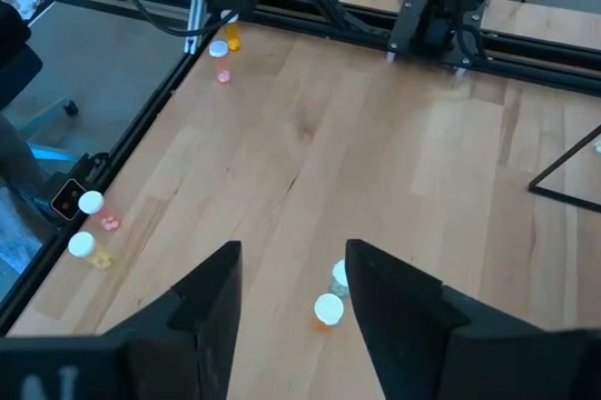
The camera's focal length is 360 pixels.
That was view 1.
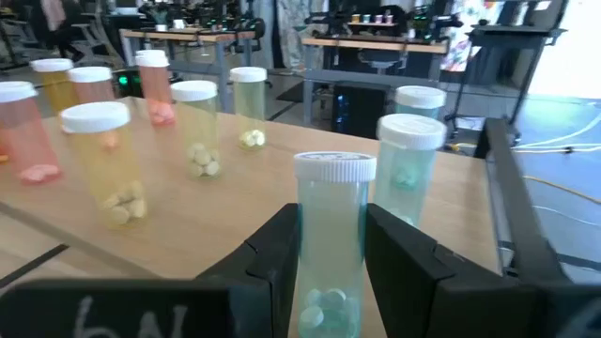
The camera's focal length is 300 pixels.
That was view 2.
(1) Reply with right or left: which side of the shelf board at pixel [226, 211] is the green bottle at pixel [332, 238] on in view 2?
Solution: Right.
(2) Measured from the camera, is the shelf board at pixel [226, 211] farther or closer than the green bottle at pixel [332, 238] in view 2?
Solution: Farther.
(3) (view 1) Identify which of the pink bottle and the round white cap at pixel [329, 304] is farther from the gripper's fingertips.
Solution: The pink bottle.
